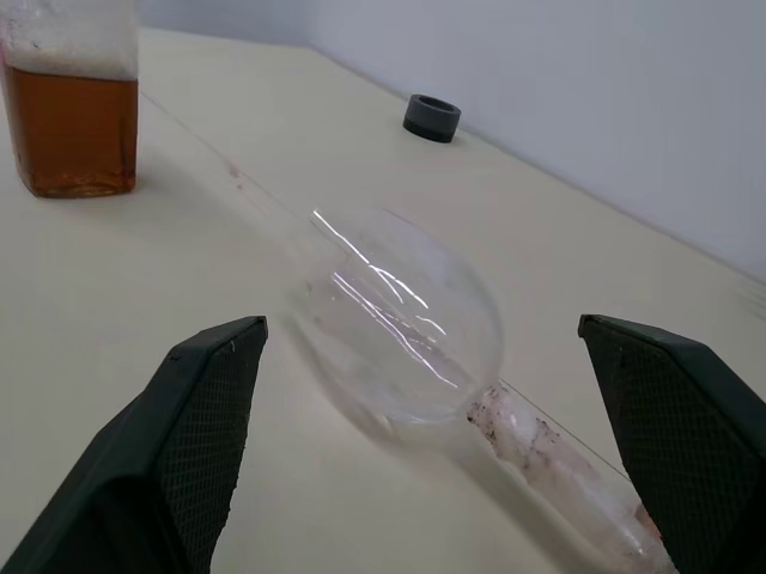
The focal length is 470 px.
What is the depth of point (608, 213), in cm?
53.3
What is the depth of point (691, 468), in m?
0.068
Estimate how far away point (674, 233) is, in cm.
51.5
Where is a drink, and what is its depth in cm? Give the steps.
Position in the image: (73, 124)
Edge pixels: (70, 75), (70, 196)
Size in the image = 196 - 75 = 121 px
Physical size: about 6.2 cm
Depth = focal length * physical size / size in the image = 470 * 6.2 / 121 = 24.1 cm
